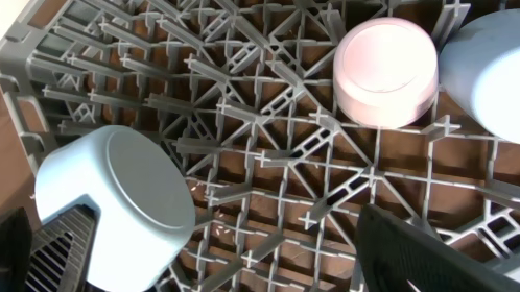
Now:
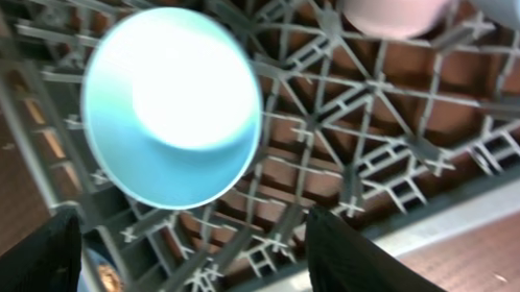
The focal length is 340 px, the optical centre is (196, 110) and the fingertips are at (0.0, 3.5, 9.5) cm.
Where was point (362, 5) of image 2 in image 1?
[350, 107]
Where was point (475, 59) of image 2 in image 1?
[467, 143]
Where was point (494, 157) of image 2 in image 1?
[500, 240]
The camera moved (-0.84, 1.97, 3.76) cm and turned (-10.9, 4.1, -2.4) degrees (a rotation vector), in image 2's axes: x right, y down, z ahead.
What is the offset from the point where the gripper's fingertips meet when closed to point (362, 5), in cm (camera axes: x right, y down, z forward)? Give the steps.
Same point in image 1: (350, 107)
Lens distortion: small
Without the rotation = (350, 107) rotated by (10.9, -4.1, 2.4) degrees = (325, 48)
Shift in y = 48 - 5 = 43 px
Pixels from centre = 48 - 110 = -62 px
Depth = (focal length · move down - pixels from centre · move ahead) / shift = (340 · 1.97 - (-62) · 3.76) / 43 = (669.8 - (-233.12)) / 43 = 902.92 / 43 = 21.0 cm
Right of the camera ≈ 10.4 cm
Down from the camera ≈ -6.6 cm
From the fingertips = (right, down, depth) - fingertips = (10.4, -6.6, 21.0) - (0.0, 3.5, 9.5) = (10.4, -10.1, 11.5) cm
Is that point where the fingertips would close? no
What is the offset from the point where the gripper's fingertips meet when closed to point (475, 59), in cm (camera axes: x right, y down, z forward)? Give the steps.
Same point in image 1: (467, 143)
Lens distortion: small
Without the rotation = (467, 143) rotated by (10.9, -4.1, 2.4) degrees = (428, 88)
Shift in x = 428 - 475 = -47 px
Pixels from centre = 428 - 196 = 232 px
Depth = (focal length · move right - pixels from centre · move ahead) / shift = (340 · (-0.84) - 232 · 3.76) / (-47) = (-285.6 - 872.32) / (-47) = -1157.92 / (-47) = 24.6 cm
Right of the camera ≈ 20.5 cm
Down from the camera ≈ -3.8 cm
From the fingertips = (right, down, depth) - fingertips = (20.5, -3.8, 24.6) - (0.0, 3.5, 9.5) = (20.5, -7.3, 15.1) cm
Is that point where the fingertips would close? no
